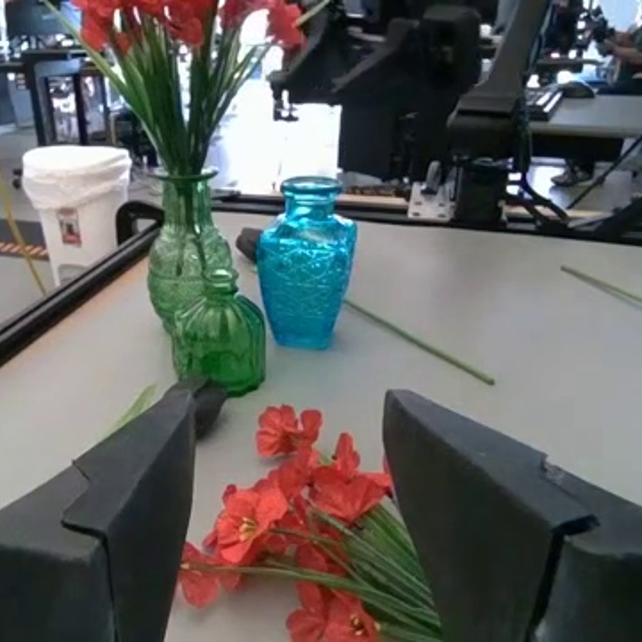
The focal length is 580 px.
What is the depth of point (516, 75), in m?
0.631
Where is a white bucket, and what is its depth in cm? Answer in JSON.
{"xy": [75, 177], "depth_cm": 205.7}
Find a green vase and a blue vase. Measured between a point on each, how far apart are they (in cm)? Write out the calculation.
Green vase: pixel (218, 330), depth ≈ 39.4 cm
Blue vase: pixel (305, 255), depth ≈ 42.1 cm
Difference across the image ≈ 8.3 cm
Depth difference = 42.1 − 39.4 = 2.7 cm
Straight-line distance = √(difference across the image² + depth difference²) = √(8.3² + 2.7²) = 8.7 cm
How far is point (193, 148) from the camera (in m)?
0.423
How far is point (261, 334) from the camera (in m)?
0.413
